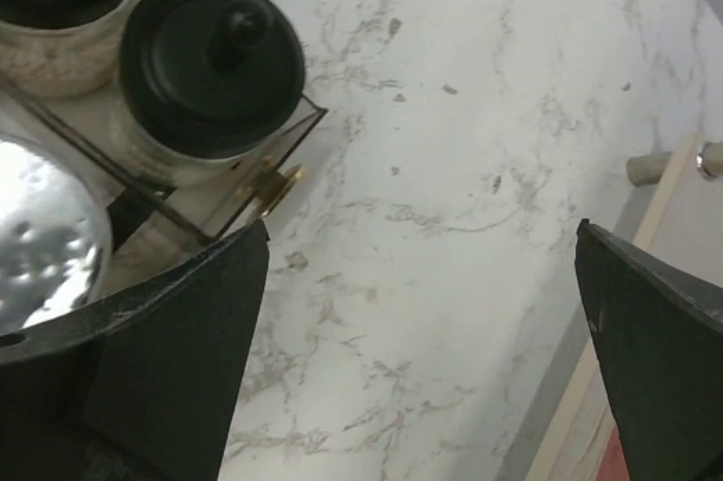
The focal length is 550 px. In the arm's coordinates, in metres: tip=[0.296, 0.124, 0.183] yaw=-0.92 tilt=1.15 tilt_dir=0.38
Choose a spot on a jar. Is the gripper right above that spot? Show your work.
Jar: pixel (212, 68)
Where the gripper would land: (259, 256)
Offset right in the image ≈ -0.049 m
Offset up in the image ≈ 0.058 m
Image right, in the arm's axes = (cos(yaw), sin(yaw)) = (cos(-0.92), sin(-0.92)) = (0.606, -0.796)
Image up, in the arm's axes = (-sin(yaw), cos(yaw)) = (0.796, 0.606)
Move = offset right * image right + offset up * image up = -0.049 * (0.606, -0.796) + 0.058 * (0.796, 0.606) = (0.016, 0.074) m
Target = tip + move = (0.296, 0.124) + (0.016, 0.074) = (0.312, 0.198) m
Length of the move = sqrt(0.016^2 + 0.074^2) = 0.076 m
Lined up (within 0.02 m)? 0.076 >= 0.02, so no
